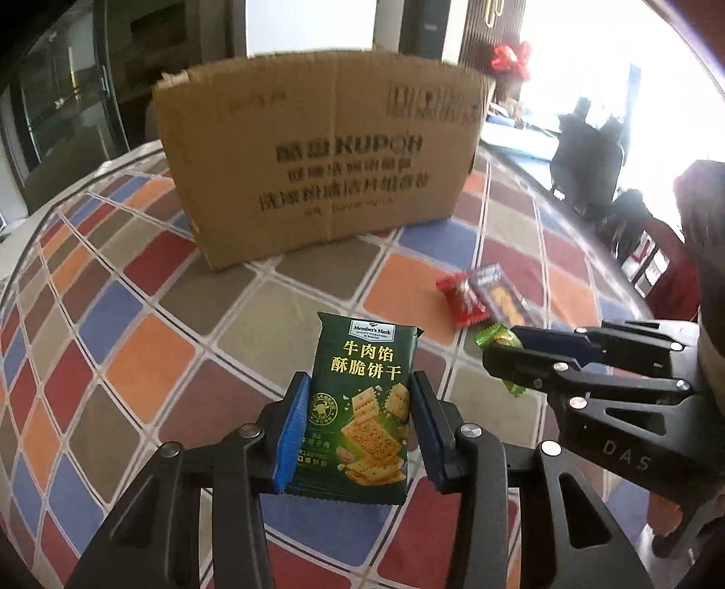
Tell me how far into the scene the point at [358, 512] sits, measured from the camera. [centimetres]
~11.9 cm
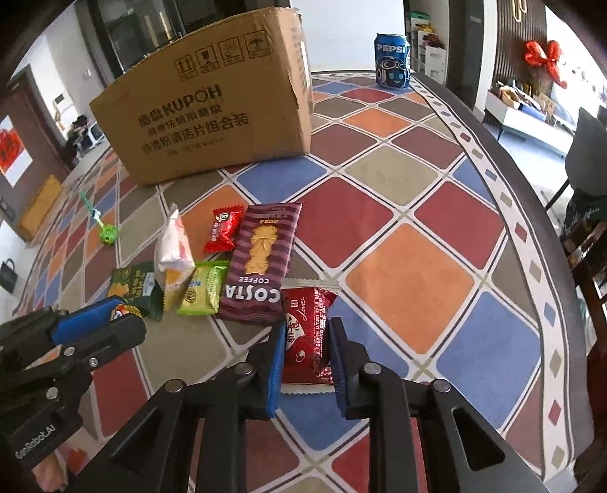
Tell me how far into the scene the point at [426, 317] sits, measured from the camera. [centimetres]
~12.1 cm
